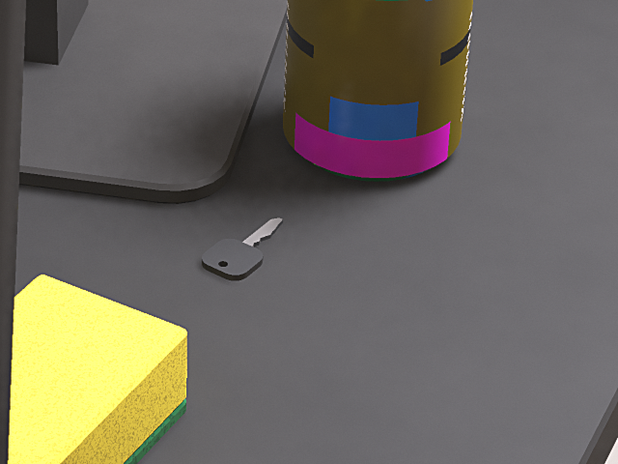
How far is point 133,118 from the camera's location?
3.489 feet

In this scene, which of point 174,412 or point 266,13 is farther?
point 266,13

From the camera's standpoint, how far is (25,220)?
3.333 feet

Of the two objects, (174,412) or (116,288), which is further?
(116,288)

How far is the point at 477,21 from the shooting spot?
3.807 ft

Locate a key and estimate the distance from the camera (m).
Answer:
[238,253], 0.998 m

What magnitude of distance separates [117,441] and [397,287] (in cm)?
16.4

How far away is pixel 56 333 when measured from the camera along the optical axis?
35.11 inches

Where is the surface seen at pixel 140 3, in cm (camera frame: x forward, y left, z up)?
(114.3, 7.9, 10.7)

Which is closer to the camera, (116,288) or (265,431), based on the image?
(265,431)

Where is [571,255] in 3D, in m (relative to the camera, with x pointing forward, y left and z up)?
(1.011, -0.109, -0.010)

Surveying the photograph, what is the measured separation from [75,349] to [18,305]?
34 millimetres

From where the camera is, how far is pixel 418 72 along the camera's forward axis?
101.4 cm

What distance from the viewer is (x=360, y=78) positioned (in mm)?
1012

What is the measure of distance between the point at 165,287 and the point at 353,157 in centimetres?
10.8

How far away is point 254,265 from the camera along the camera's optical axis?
0.992 metres

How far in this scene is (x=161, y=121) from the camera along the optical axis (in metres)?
1.063

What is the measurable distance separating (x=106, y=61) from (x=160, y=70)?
25 millimetres
